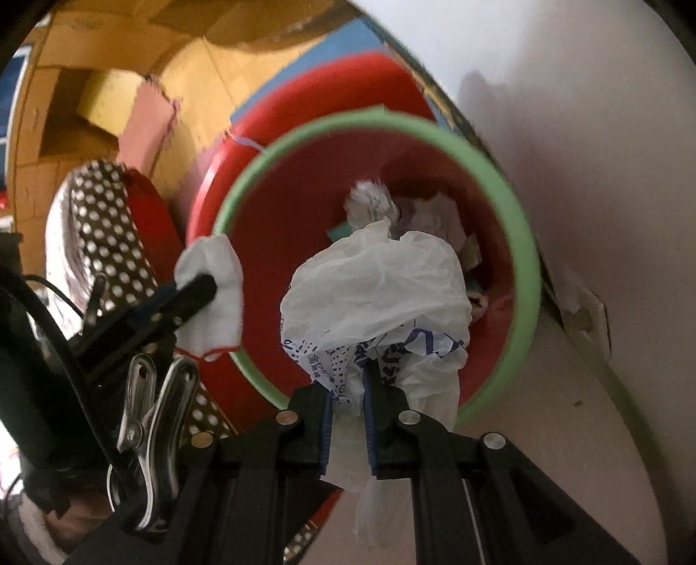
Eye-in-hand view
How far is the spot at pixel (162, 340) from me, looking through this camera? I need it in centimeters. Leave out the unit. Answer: 11.7
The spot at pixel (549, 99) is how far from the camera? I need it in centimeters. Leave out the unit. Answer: 13.1
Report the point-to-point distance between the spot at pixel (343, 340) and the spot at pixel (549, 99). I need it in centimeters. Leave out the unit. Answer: 22.5
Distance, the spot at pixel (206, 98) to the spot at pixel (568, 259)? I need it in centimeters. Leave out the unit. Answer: 119.4
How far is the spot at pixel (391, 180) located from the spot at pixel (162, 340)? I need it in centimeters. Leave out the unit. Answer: 24.5
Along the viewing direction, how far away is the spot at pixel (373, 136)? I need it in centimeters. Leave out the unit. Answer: 17.4
